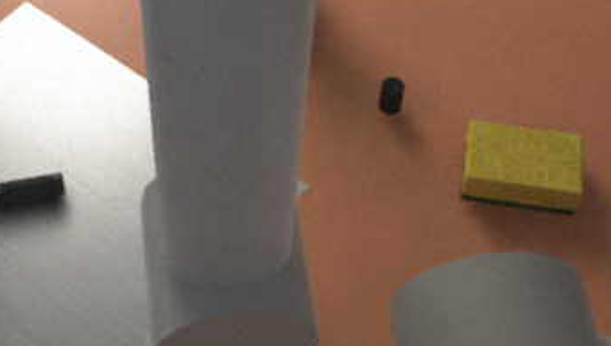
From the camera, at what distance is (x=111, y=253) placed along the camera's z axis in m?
0.82

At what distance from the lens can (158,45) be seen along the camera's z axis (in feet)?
1.42

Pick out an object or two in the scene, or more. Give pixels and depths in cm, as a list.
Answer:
- cap [391, 95]: 88.9 cm
- marker [17, 190]: 83.2 cm

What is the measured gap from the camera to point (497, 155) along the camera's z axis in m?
0.85

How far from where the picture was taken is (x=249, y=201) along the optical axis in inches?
20.07

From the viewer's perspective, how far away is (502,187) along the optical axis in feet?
2.76
